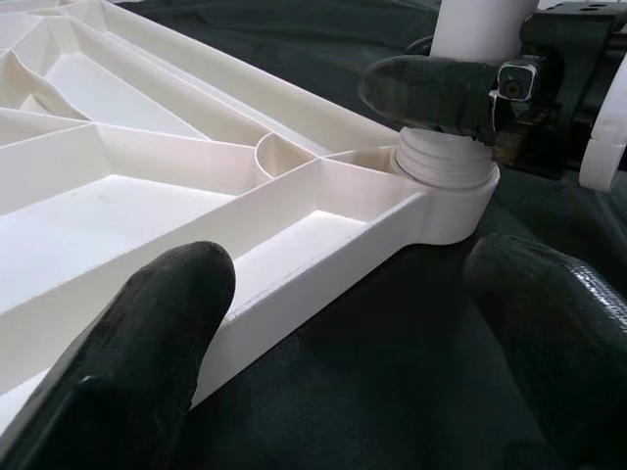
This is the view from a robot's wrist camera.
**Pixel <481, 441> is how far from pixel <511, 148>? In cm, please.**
approximately 9.4 centimetres

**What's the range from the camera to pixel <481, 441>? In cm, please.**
approximately 11.6 centimetres

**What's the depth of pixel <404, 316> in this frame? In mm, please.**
approximately 155 millimetres

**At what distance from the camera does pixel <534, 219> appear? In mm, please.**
approximately 208 millimetres

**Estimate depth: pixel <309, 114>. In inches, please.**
approximately 9.5 inches

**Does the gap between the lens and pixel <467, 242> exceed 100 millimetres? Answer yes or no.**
yes

